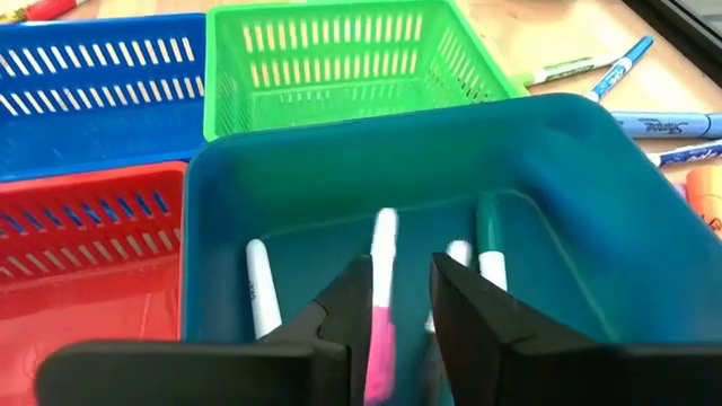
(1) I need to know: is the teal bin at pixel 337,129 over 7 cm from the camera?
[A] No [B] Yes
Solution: B
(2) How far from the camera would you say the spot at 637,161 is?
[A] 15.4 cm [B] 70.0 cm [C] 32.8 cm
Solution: A
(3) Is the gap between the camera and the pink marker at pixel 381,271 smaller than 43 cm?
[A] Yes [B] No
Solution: A
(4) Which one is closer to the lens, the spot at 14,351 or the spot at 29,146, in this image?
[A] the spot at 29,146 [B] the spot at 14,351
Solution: B
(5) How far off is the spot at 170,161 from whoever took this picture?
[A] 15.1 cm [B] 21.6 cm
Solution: A
